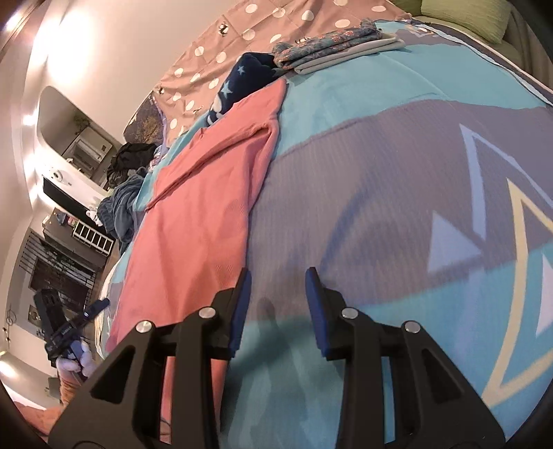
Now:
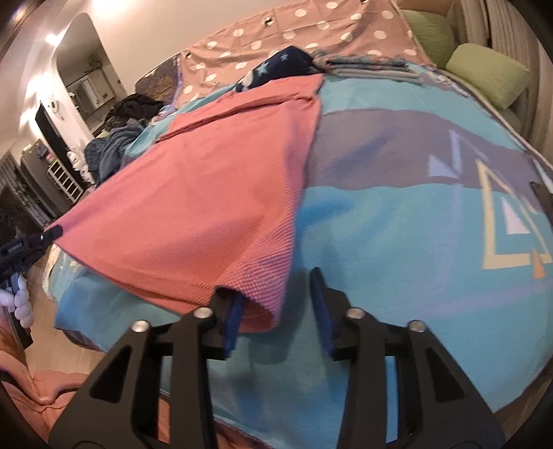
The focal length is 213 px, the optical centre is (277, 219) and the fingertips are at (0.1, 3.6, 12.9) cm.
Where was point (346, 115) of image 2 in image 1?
[313, 149]
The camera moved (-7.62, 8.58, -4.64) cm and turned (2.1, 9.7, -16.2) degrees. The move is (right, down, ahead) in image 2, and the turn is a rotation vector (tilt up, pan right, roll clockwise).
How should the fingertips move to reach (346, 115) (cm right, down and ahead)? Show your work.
Same point in image 1: (313, 149)
Lens distortion: too large to triangulate
Estimated depth ≈ 24.7 cm
Right of the camera ≈ 9.2 cm
Down from the camera ≈ -13.7 cm
From the fingertips = (right, down, depth) − fingertips = (9.2, -13.7, 24.7) − (0.1, 3.6, 12.9) = (9.1, -17.3, 11.8) cm
Between the fingers? no
